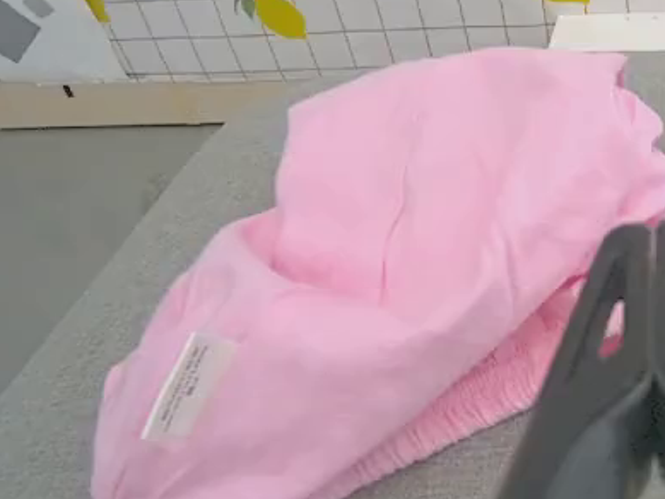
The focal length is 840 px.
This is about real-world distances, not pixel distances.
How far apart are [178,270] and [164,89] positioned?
2.794 ft

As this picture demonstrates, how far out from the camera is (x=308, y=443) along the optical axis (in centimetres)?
24.6

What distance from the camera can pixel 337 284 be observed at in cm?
27.1

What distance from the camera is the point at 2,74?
1.300 metres

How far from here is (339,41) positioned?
1.079 meters

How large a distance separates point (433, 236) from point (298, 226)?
2.29 inches

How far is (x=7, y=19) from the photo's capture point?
1223 mm

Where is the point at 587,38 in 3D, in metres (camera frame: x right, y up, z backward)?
(0.272, 0.237, -0.899)

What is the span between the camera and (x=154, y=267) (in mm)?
426

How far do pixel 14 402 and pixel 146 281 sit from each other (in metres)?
0.069

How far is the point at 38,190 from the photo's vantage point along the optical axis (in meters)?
1.244

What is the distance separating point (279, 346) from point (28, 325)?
0.848m

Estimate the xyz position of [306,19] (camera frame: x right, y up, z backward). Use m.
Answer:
(-0.031, 0.282, -1.073)

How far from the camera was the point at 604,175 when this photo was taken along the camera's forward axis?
24.9cm

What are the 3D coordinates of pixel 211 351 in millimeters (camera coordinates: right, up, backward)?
(-31, -27, -256)

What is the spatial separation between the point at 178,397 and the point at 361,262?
62mm

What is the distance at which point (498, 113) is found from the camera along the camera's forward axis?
0.283 meters

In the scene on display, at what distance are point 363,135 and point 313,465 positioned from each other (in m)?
0.131
